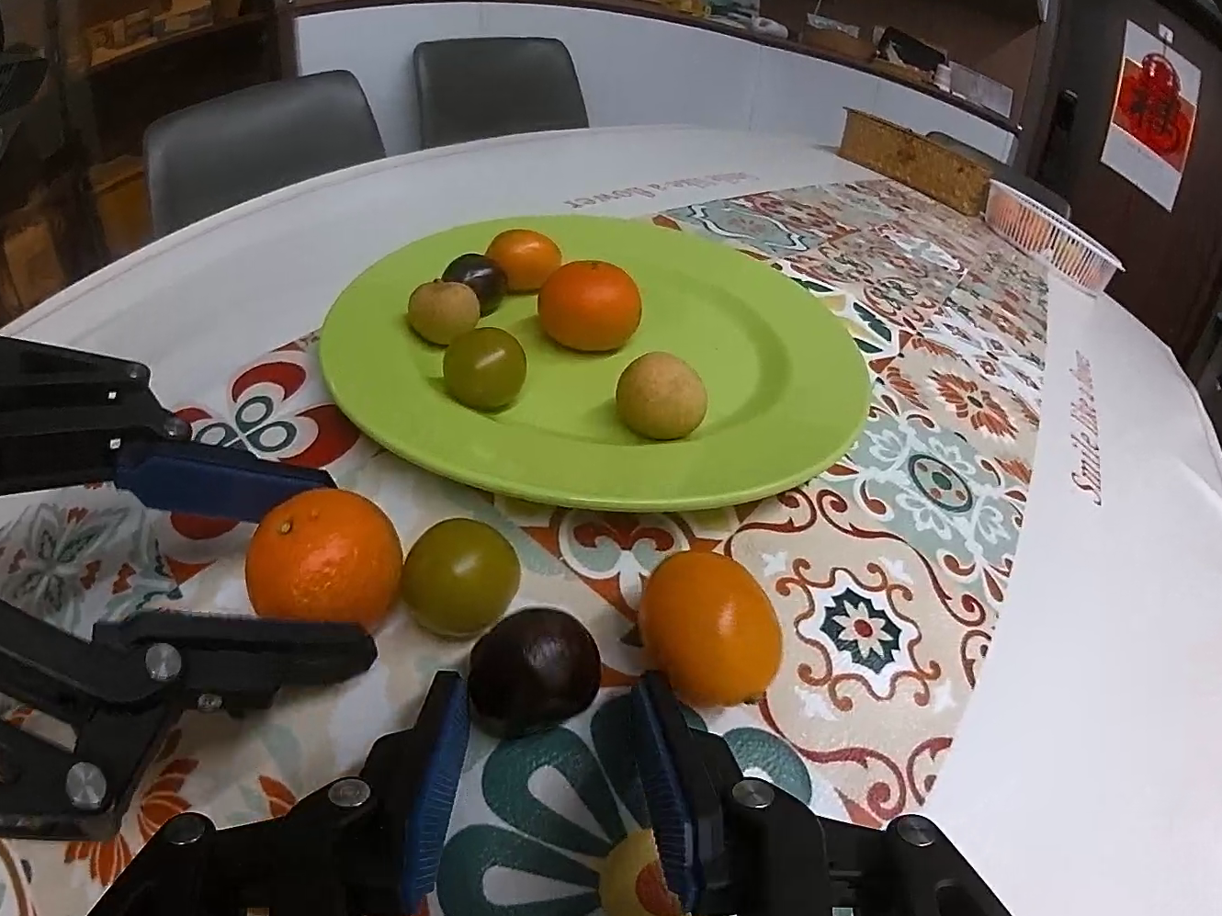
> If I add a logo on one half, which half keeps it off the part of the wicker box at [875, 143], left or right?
Left.
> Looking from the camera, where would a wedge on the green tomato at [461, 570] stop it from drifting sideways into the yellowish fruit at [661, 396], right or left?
Right.
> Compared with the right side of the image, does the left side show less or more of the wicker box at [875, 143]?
Less.
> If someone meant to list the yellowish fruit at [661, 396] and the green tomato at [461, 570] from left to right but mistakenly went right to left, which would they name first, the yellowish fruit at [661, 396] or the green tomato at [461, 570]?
The yellowish fruit.
